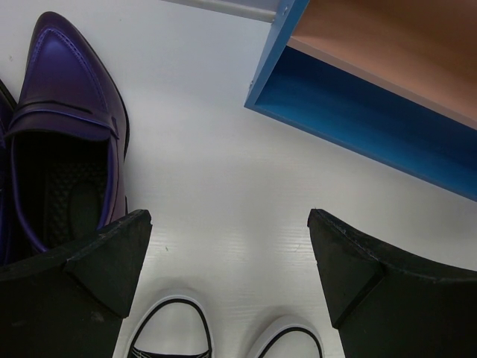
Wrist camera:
the purple shoe at 68,133 from gripper fingertips - 19.0 cm
the sneaker at 173,330 lateral displacement - left 5.8 cm
